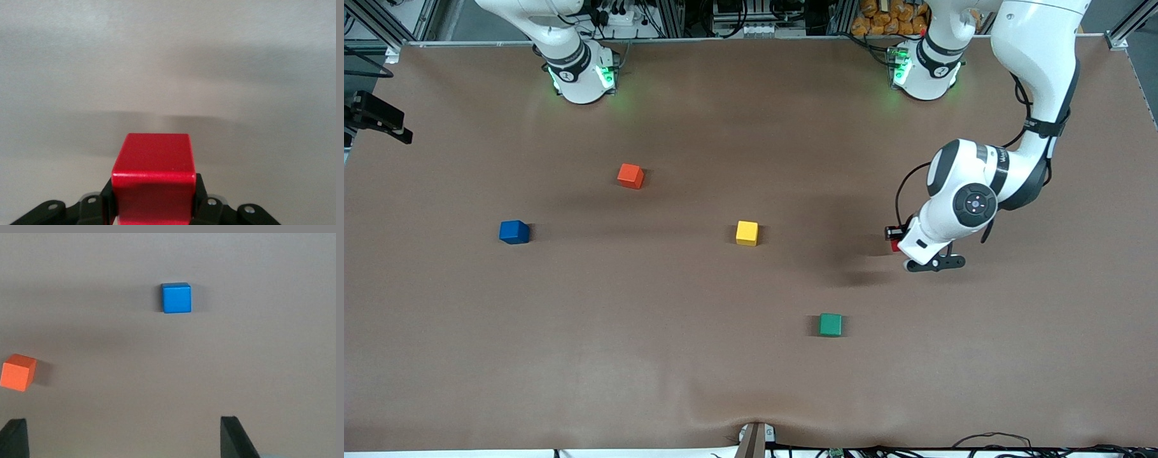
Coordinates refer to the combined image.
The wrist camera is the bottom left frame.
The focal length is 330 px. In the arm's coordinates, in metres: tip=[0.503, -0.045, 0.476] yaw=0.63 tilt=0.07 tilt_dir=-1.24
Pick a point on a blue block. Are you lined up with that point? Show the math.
Blue block: pixel (176, 298)
Where the gripper would land: (142, 288)
Offset right in the image ≈ 0.061 m
Offset up in the image ≈ -0.013 m
Image right, in the arm's axes = (cos(yaw), sin(yaw)) = (cos(0.63), sin(0.63)) = (0.808, 0.589)
Image up, in the arm's axes = (-sin(yaw), cos(yaw)) = (-0.589, 0.808)
Move = offset right * image right + offset up * image up = 0.061 * (0.808, 0.589) + (-0.013) * (-0.589, 0.808) = (0.057, 0.025) m
Target = tip + move = (0.503, -0.045) + (0.057, 0.025) = (0.560, -0.020) m
Distance to move = sqrt(0.057^2 + 0.025^2) = 0.062 m
Lined up (within 0.02 m)? 0.062 >= 0.02, so no
